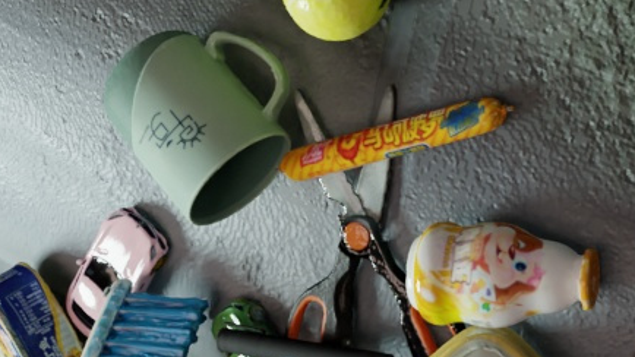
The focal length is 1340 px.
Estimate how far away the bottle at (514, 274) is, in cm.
79.6
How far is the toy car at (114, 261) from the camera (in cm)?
101.5
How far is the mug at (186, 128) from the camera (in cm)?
86.5
